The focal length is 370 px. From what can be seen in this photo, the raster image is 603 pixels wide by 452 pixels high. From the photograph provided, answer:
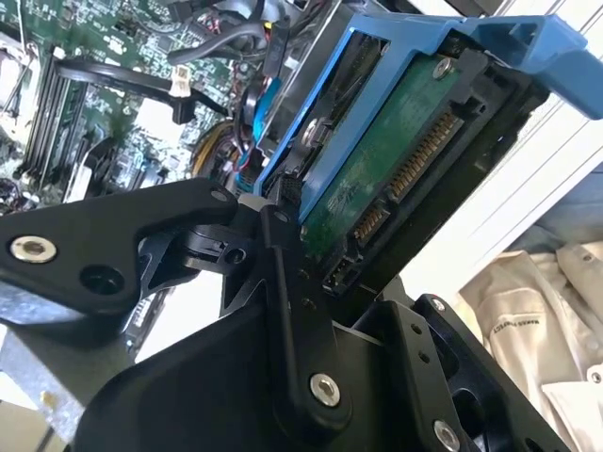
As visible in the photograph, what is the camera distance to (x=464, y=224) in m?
0.478

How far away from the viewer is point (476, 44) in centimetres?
9.2

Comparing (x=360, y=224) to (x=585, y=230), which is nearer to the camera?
(x=360, y=224)

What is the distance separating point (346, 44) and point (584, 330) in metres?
0.641

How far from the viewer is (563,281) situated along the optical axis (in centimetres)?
66.1

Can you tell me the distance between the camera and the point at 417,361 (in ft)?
0.270

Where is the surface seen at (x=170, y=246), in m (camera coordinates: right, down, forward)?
(-0.034, 0.006, 0.098)

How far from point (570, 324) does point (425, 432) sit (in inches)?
26.42

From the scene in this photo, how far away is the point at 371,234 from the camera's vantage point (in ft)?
0.339

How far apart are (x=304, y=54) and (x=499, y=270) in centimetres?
62.0

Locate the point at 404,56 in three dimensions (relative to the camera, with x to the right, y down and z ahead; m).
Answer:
(0.031, -0.050, 0.110)

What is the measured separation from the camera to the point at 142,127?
0.378m

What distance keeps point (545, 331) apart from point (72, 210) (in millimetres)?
687

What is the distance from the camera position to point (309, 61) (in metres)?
0.235

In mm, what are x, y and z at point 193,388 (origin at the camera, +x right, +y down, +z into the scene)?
(-17, 27, 60)

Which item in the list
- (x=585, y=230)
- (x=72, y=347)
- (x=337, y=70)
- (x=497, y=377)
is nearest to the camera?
(x=72, y=347)

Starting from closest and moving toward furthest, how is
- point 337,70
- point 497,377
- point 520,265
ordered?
point 497,377
point 337,70
point 520,265

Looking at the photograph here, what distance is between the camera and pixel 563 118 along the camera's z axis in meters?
0.403

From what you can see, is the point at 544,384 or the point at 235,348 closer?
the point at 235,348

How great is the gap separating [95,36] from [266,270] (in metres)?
0.356

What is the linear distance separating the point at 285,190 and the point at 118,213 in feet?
0.232

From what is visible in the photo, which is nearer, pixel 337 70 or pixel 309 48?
pixel 337 70

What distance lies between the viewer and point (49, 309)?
0.058m
